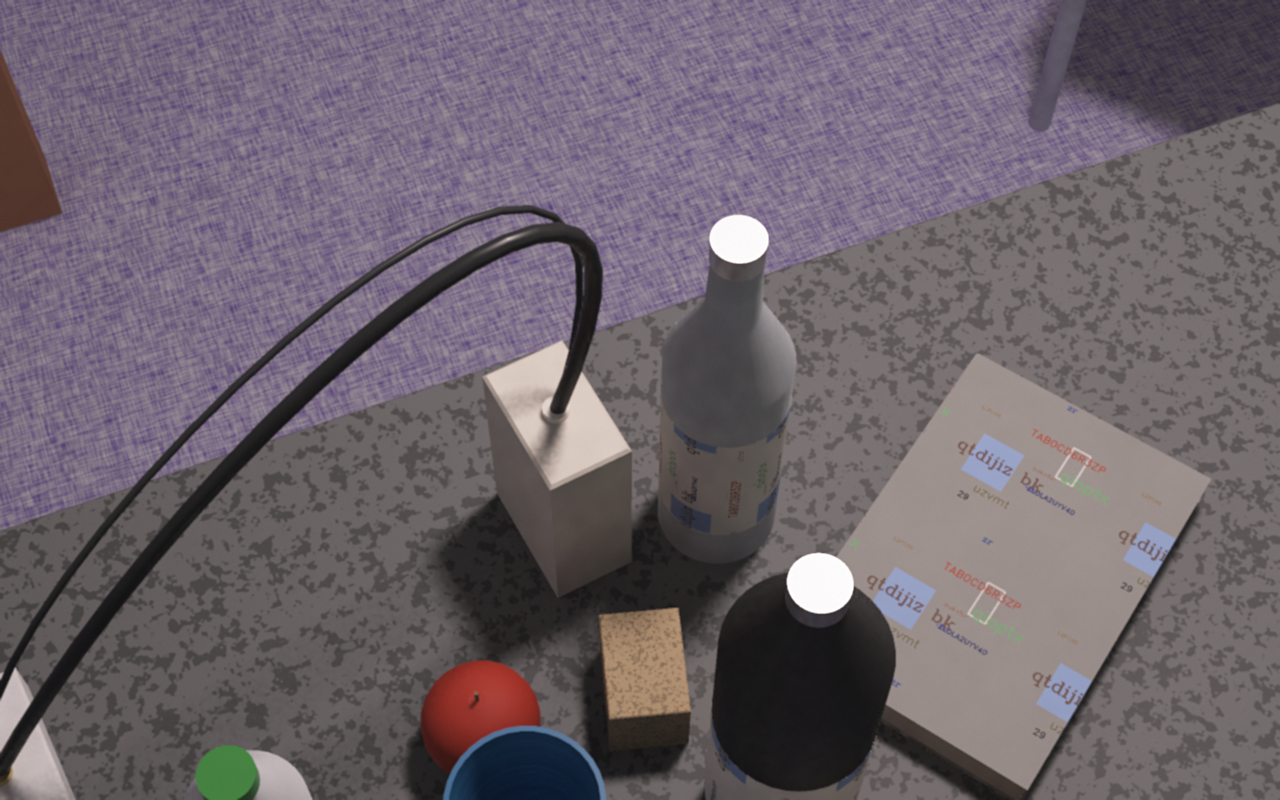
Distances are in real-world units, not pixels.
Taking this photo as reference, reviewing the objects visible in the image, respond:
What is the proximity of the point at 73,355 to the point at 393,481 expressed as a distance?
1.123 metres

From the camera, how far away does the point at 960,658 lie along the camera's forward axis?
1176 millimetres

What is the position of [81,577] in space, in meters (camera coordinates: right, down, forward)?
(-0.354, 0.112, 1.231)

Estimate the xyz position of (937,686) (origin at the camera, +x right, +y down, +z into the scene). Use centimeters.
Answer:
(17.8, 17.2, 116.6)

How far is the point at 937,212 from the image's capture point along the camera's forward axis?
7.809 ft

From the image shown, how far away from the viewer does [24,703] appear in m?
1.151

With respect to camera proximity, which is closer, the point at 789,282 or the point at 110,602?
the point at 110,602

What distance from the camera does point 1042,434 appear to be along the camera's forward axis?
1.256 meters

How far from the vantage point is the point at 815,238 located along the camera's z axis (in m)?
2.359

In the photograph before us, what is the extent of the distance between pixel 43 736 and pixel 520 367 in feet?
1.162

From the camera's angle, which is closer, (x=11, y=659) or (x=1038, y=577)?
(x=11, y=659)

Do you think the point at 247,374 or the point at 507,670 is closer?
the point at 247,374

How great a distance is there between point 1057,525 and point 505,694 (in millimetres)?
365

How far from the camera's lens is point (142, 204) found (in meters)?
2.380

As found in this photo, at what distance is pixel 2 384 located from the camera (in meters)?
2.247

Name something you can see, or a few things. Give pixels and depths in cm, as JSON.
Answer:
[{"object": "box", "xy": [644, 679], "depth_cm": 114.1}, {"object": "book", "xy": [1011, 567], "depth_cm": 120.7}]

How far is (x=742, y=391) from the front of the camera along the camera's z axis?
107.0cm

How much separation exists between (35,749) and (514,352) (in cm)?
118.5
